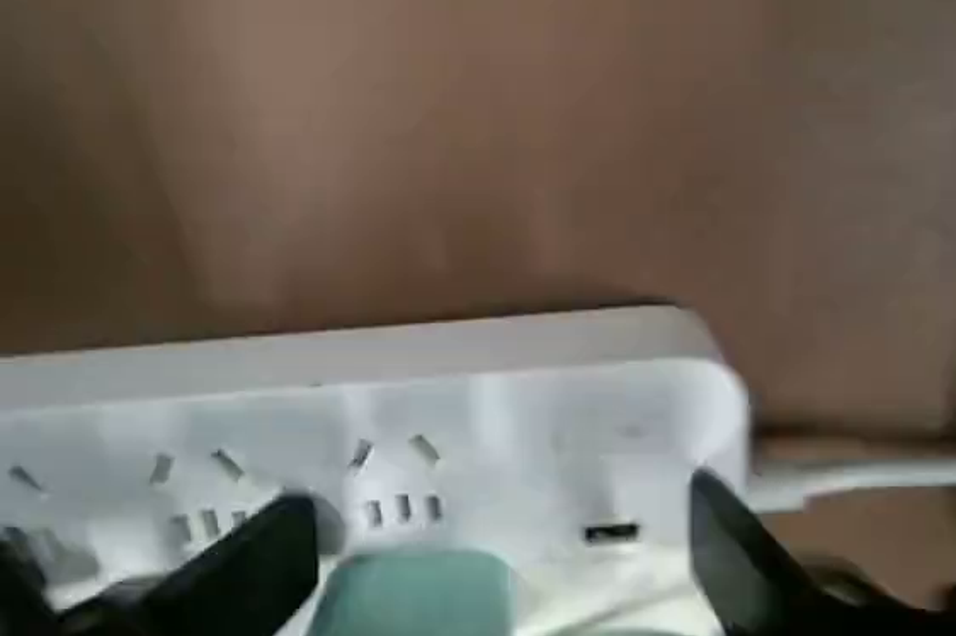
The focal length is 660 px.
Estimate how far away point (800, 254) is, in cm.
15.6
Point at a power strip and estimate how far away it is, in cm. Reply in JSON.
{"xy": [534, 437], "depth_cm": 13.4}
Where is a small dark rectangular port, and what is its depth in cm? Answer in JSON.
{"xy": [618, 531], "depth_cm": 14.2}
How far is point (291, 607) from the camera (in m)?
0.127
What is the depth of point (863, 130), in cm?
14.8
